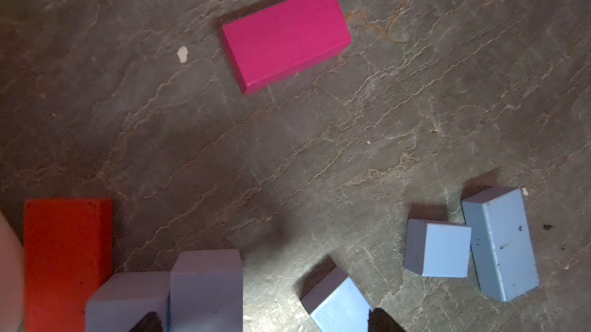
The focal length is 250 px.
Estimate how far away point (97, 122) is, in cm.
11.8
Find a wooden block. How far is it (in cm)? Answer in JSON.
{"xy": [438, 241], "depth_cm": 13.8}
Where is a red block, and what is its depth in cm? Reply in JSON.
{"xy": [68, 227], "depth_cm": 10.4}
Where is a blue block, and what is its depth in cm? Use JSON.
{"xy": [494, 210], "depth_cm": 14.4}
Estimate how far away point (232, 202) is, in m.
0.131
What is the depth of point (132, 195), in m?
0.122
